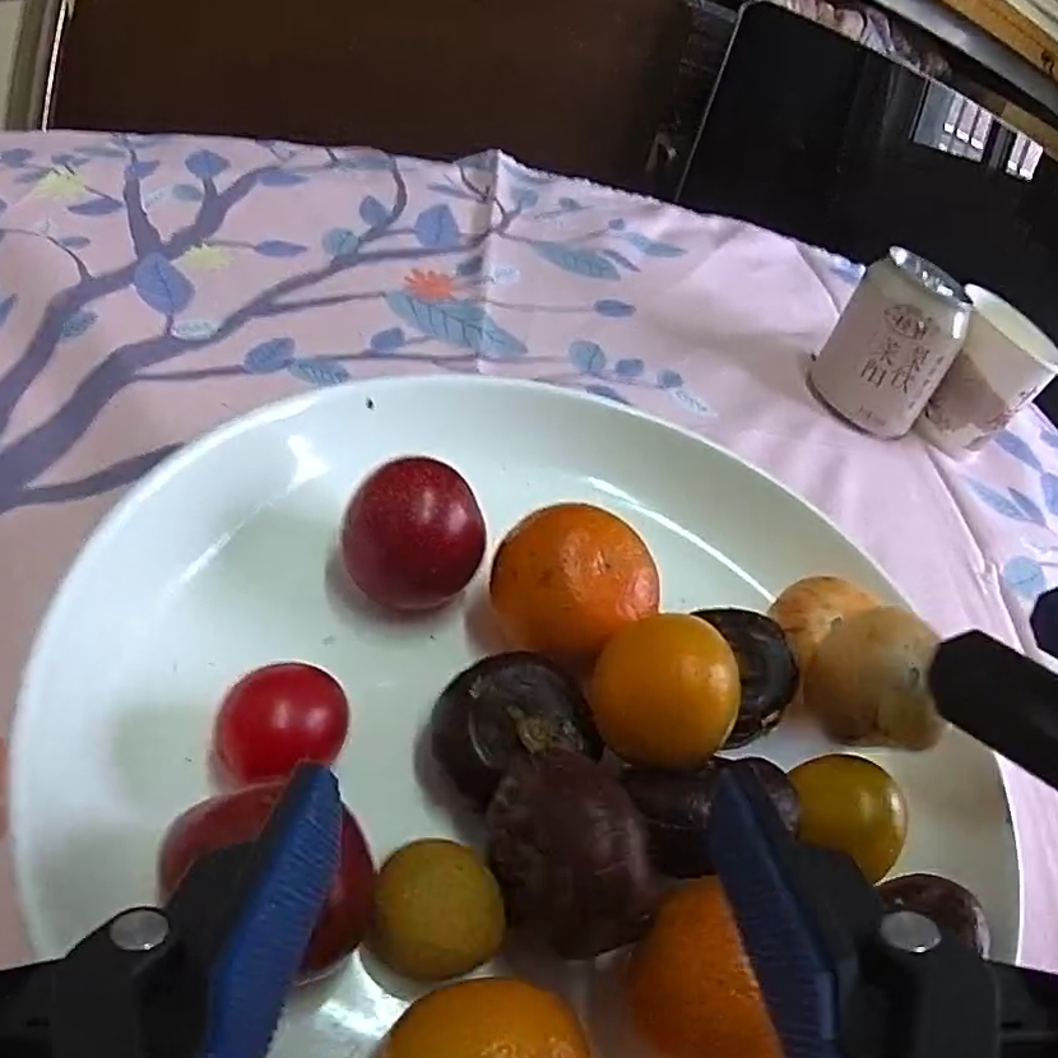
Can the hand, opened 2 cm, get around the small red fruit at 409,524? No
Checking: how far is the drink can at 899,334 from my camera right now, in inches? 13.6
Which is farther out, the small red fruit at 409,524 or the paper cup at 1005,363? paper cup
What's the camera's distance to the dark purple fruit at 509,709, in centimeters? 17.5
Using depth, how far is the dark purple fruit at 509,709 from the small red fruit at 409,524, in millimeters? 53
